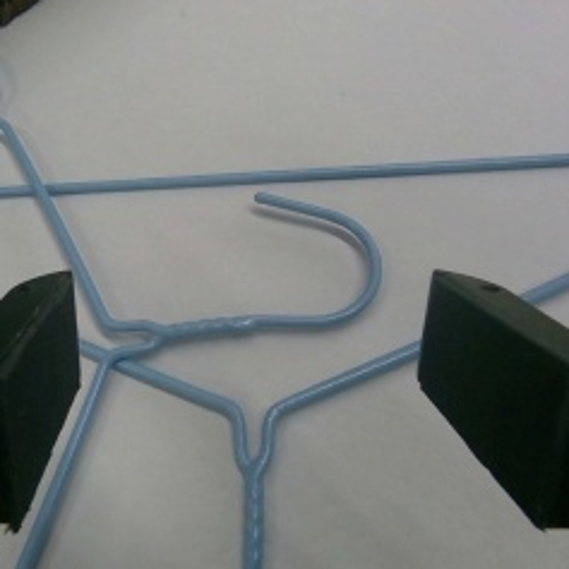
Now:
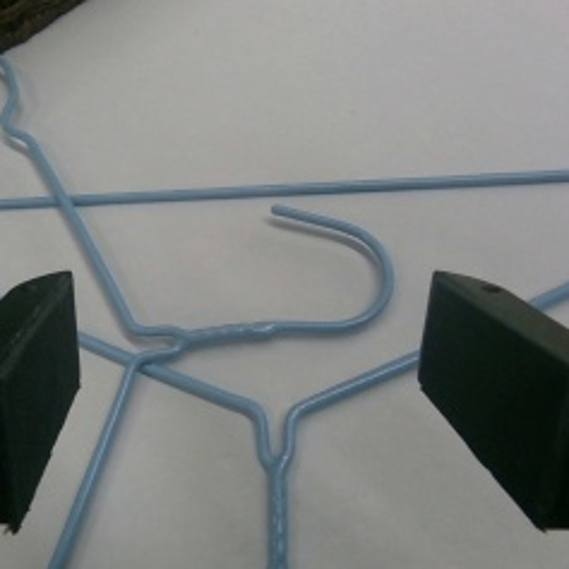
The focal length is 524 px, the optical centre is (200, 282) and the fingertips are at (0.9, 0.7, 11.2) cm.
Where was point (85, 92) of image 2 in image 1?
[65, 76]
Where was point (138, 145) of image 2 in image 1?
[118, 131]
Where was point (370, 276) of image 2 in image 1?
[357, 267]
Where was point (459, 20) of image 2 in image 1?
out of view
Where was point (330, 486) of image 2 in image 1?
[309, 490]
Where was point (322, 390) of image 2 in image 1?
[305, 388]
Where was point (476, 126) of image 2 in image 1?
[472, 108]
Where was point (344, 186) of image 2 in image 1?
[332, 172]
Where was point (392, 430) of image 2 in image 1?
[376, 431]
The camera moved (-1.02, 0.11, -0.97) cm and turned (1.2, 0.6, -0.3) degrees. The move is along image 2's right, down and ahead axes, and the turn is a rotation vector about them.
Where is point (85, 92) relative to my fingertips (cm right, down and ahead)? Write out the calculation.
Same point in image 1: (65, 76)
Lens distortion: small
With the camera's turn undone = (65, 76) rotated by (-1.2, -0.6, 0.3) degrees = (61, 87)
Shift in x = 61 - 85 = -24 px
Pixels from centre = 61 - 200 = -139 px
Depth = (focal length * move right - pixels from centre * move ahead) / shift = (524 * (-1.02) - (-139) * (-0.97)) / (-24) = (-534.48 - 134.83) / (-24) = -669.31 / (-24) = 27.9 cm
Right of the camera = (x - centre x) * depth / focal length = (85 - 200) * 27.9 / 524 = -6.1 cm
Down from the camera = (y - centre y) * depth / focal length = (92 - 282) * 27.9 / 524 = -10.1 cm
Offset = (right, down, depth) - fingertips = (-6.1, -10.1, 27.9) - (0.9, 0.7, 11.2) = (-7.0, -10.8, 16.7) cm
Between the fingers? no
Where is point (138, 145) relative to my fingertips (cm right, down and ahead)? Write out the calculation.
Same point in image 1: (118, 131)
Lens distortion: small
With the camera's turn undone = (118, 131) rotated by (-1.2, -0.6, 0.3) degrees = (114, 142)
Shift in x = 114 - 138 = -24 px
Pixels from centre = 114 - 200 = -86 px
Depth = (focal length * move right - pixels from centre * move ahead) / shift = (524 * (-1.02) - (-86) * (-0.97)) / (-24) = (-534.48 - 83.42) / (-24) = -617.9 / (-24) = 25.7 cm
Right of the camera = (x - centre x) * depth / focal length = (138 - 200) * 25.7 / 524 = -3.0 cm
Down from the camera = (y - centre y) * depth / focal length = (145 - 282) * 25.7 / 524 = -6.7 cm
Offset = (right, down, depth) - fingertips = (-3.0, -6.7, 25.7) - (0.9, 0.7, 11.2) = (-3.9, -7.4, 14.5) cm
Between the fingers? no
